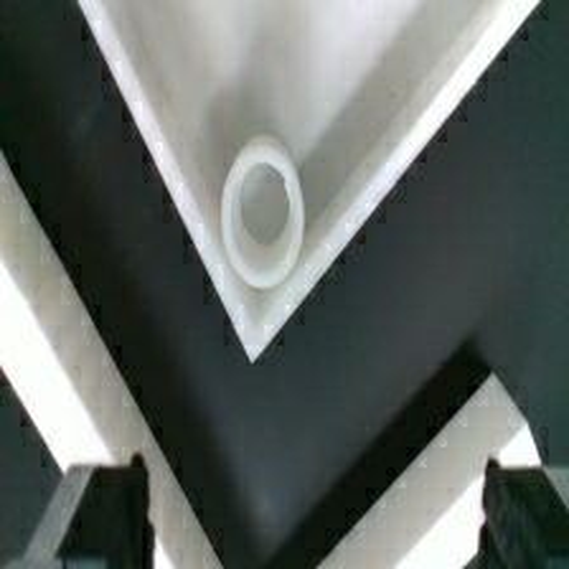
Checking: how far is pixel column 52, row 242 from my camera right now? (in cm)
18 centimeters
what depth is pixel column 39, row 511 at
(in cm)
21 centimeters
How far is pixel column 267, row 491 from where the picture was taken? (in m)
0.21 meters
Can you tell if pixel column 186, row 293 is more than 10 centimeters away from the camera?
Yes
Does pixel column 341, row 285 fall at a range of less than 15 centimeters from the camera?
No
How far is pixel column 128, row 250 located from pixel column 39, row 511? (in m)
0.10 meters
